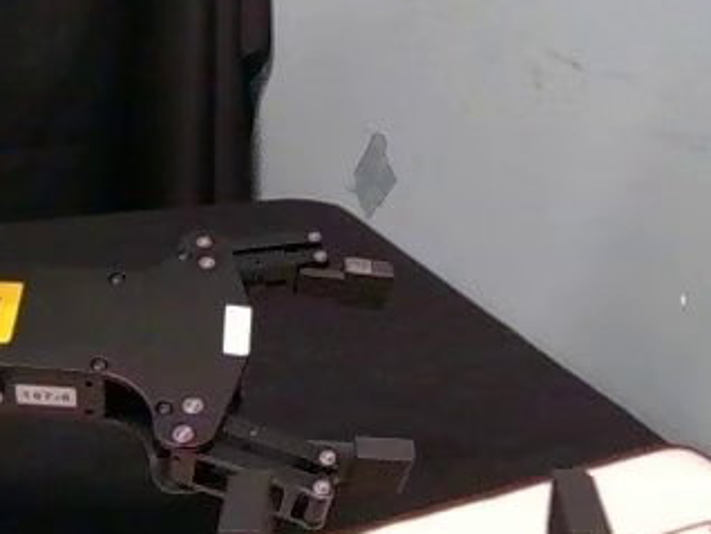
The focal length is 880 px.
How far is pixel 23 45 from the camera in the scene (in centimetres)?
79.6

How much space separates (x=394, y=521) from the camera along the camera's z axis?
398mm

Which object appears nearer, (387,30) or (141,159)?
(387,30)

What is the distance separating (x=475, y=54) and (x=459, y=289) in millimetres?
170

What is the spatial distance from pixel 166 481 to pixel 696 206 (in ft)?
1.039

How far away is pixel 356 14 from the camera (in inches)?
28.52

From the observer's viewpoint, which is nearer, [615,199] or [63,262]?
[615,199]

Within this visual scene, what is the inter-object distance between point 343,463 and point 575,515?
11.2 cm

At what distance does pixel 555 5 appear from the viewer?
0.521 meters

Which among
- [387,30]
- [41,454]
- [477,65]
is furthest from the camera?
[387,30]

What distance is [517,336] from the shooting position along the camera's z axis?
580 mm

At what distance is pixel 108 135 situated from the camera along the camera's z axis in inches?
34.41

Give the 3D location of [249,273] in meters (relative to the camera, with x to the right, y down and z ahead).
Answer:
(-0.036, 0.002, 0.300)

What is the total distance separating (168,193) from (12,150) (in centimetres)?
15.3

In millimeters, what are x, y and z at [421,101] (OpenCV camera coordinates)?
(50, -125, 660)

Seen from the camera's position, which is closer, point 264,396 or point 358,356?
point 264,396

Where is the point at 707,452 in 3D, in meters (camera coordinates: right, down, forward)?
(0.186, 0.098, 0.465)

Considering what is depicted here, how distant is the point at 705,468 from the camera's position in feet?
1.474

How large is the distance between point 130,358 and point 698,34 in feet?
1.082

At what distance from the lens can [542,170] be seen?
55.3cm

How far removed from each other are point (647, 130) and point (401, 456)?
0.290m

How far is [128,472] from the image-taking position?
412mm

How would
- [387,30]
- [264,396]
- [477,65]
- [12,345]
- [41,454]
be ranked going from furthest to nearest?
[387,30] > [477,65] > [264,396] > [41,454] > [12,345]
